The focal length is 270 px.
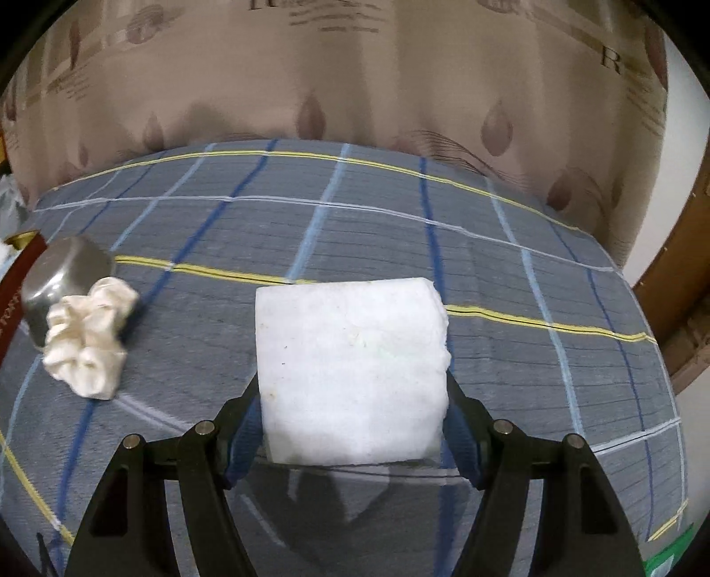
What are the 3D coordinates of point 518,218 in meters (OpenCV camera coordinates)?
(0.215, -0.109, 0.297)

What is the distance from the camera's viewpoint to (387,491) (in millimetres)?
103

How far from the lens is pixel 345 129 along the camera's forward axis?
325mm

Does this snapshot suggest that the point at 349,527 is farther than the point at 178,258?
No

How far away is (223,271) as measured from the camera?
184mm

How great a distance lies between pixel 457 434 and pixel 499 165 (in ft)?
1.340

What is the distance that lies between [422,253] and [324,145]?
229 mm

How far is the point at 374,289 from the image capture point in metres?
0.111

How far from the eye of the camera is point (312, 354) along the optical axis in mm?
98

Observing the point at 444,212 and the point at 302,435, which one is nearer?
the point at 302,435

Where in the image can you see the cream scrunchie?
(88, 342)

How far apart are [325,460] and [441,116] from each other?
40.1 cm

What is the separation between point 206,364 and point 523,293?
244mm

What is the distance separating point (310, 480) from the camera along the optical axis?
10.4cm

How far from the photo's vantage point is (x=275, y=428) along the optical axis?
87 mm

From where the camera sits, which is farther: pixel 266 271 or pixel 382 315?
pixel 266 271

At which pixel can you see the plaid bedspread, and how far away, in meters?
[510, 266], 0.225 meters

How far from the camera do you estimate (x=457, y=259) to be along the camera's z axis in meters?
0.219

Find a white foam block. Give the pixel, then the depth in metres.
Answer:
[353, 373], 0.094 metres

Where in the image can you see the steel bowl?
(62, 275)

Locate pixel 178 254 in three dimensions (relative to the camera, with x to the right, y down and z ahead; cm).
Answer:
(-14.7, -4.0, 19.3)
